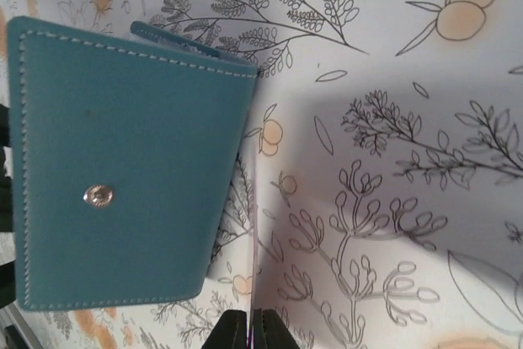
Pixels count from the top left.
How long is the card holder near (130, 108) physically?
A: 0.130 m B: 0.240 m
A
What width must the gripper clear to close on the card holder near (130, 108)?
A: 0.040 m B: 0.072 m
B
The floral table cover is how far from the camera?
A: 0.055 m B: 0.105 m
B
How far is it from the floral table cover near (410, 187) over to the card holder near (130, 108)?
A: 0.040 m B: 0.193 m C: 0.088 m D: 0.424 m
C
